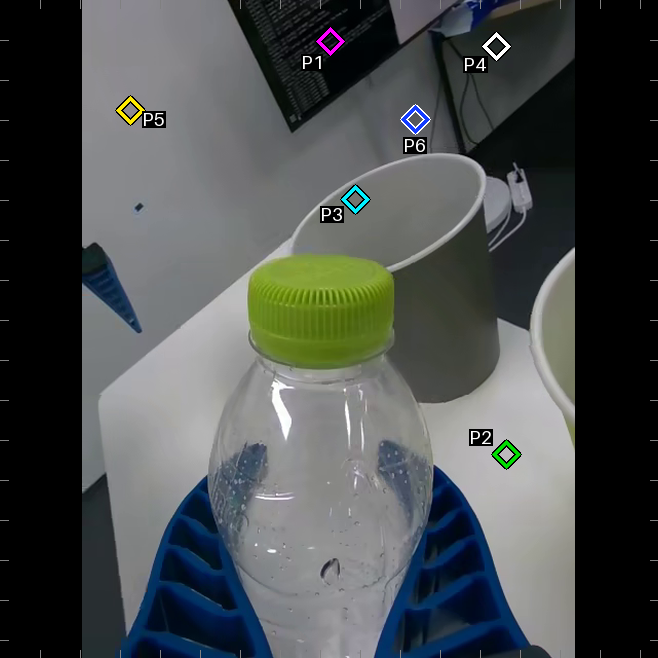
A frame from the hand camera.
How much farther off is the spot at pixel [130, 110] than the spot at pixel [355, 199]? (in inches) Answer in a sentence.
From the viewpoint, the spot at pixel [130, 110] is farther than the spot at pixel [355, 199] by approximately 36.3 inches.
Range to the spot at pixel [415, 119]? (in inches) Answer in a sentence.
In camera coordinates, the spot at pixel [415, 119] has a depth of 80.9 inches.
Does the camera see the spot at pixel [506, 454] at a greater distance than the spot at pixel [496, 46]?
No.
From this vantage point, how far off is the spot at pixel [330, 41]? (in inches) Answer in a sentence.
Measured from the camera, the spot at pixel [330, 41] is 53.6 inches away.
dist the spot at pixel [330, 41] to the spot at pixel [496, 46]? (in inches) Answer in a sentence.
The vector from the spot at pixel [330, 41] to the spot at pixel [496, 46] has a length of 51.3 inches.
